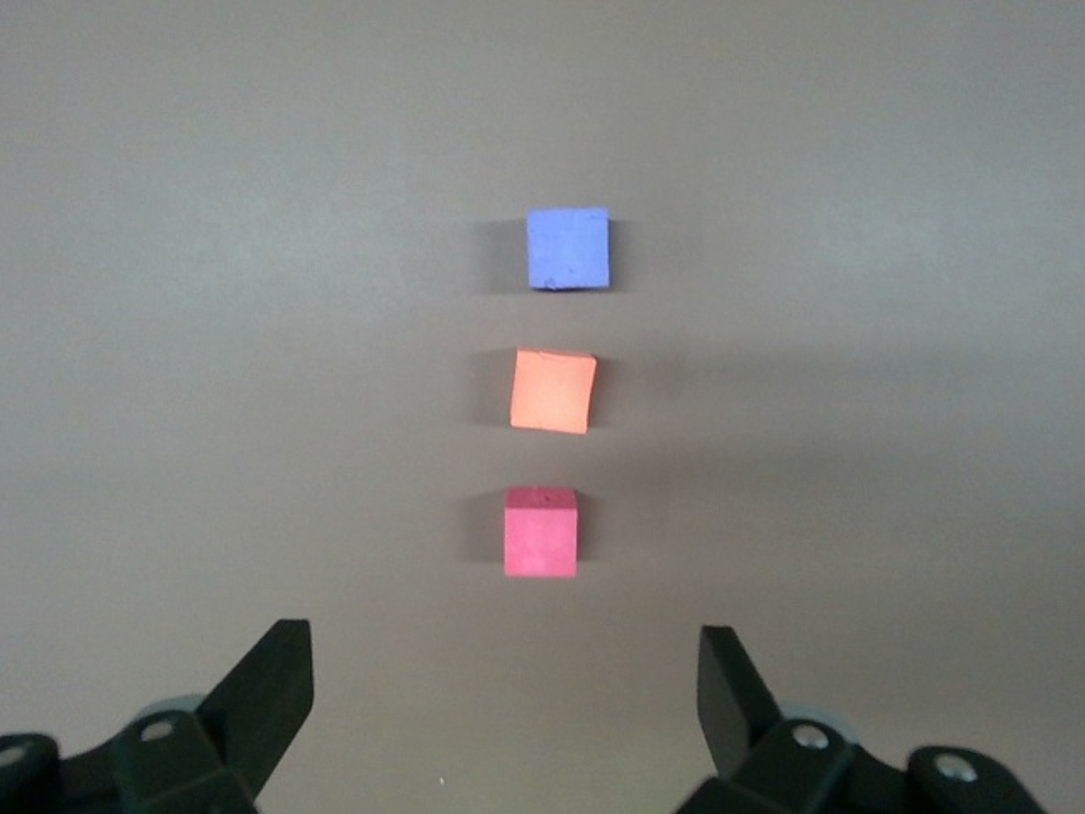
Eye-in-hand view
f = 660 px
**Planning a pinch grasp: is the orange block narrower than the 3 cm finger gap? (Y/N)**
N

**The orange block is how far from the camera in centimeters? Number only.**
53.0

